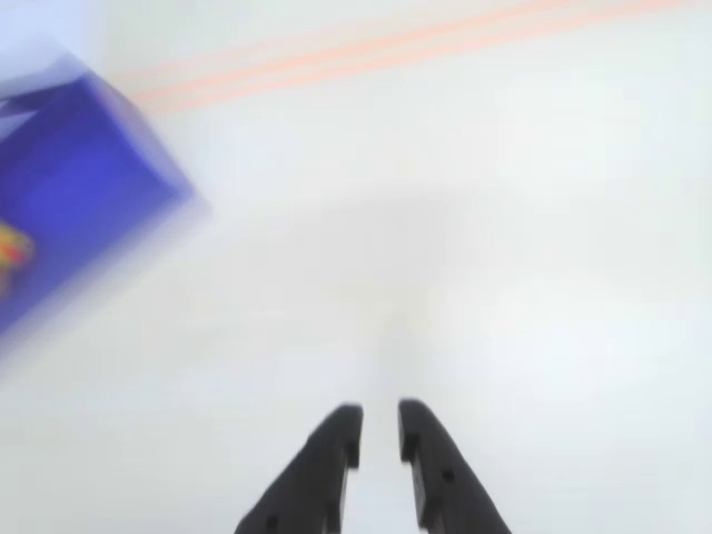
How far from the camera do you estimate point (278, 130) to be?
0.281m

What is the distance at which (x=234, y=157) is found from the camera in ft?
0.941

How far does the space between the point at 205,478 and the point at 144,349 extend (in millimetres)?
94

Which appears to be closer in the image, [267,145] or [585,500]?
[585,500]

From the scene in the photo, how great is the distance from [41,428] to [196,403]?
0.356 ft

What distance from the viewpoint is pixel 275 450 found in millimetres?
220

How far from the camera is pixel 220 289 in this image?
0.265 meters

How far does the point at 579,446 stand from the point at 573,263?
0.096m

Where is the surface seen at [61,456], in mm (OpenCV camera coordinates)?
(-166, 104, 243)

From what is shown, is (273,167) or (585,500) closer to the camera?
(585,500)

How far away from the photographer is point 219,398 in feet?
0.779

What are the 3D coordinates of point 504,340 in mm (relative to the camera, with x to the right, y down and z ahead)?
(100, 27, 215)

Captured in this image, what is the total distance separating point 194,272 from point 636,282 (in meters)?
0.267

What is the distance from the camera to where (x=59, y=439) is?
0.813 feet

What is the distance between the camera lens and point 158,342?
10.23 inches

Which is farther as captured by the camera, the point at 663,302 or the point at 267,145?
the point at 267,145

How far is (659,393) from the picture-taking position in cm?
19.2

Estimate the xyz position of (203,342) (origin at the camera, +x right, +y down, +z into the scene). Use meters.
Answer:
(-0.080, 0.033, 0.253)

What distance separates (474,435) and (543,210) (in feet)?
0.433

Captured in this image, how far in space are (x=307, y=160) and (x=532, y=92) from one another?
146 millimetres

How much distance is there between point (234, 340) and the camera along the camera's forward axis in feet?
0.818
